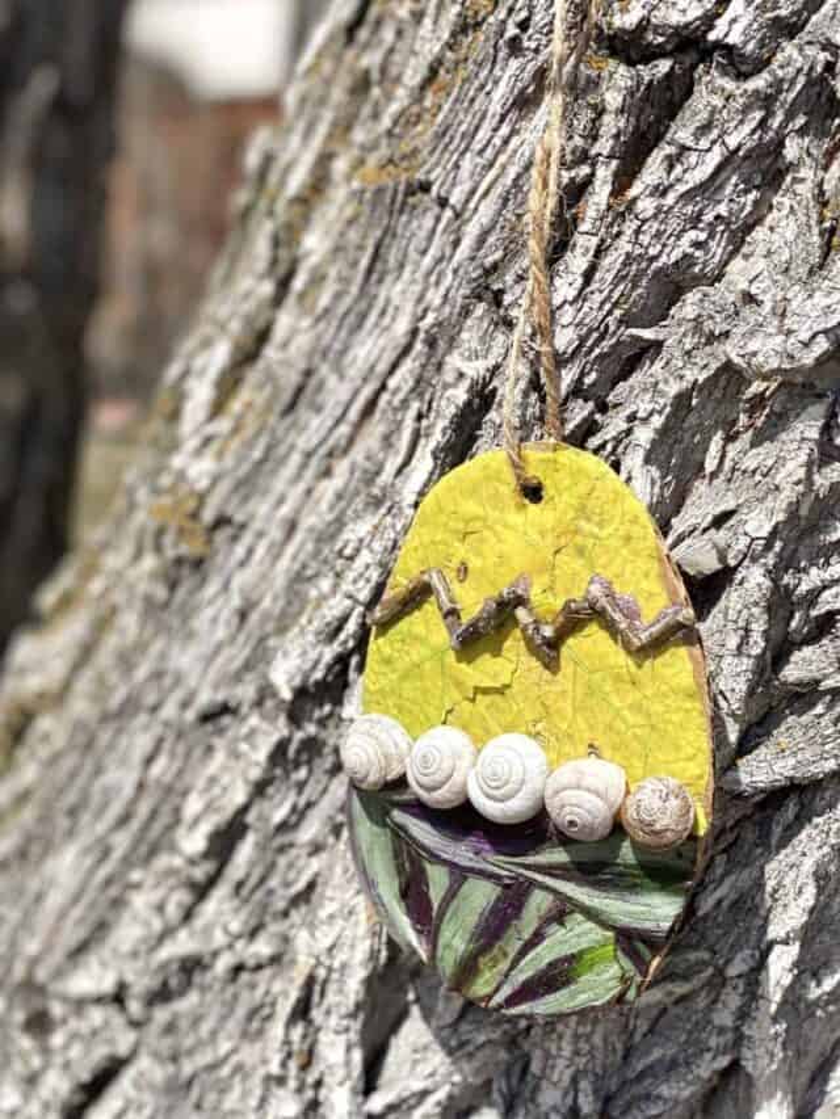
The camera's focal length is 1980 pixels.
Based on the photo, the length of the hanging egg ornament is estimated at 108 millimeters.
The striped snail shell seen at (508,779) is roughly 14 millimeters across.
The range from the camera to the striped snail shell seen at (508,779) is 369 millimeters.
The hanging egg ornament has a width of 68 millimeters.
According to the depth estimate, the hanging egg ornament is 377 millimeters from the camera.
